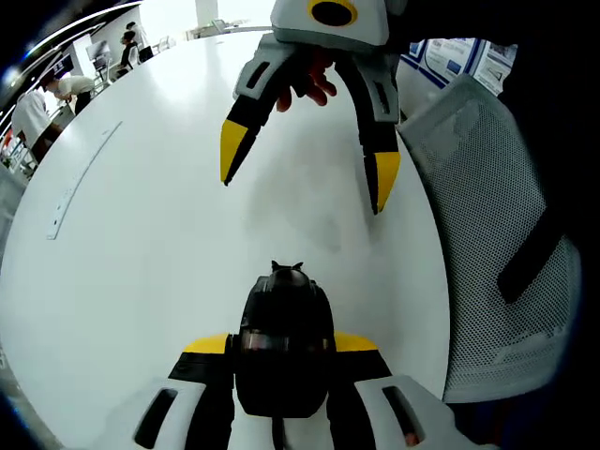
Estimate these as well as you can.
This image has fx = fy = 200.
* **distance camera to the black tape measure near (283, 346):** 70 mm
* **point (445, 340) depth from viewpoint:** 148 mm
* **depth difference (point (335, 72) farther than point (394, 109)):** 294 mm
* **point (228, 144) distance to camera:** 132 mm
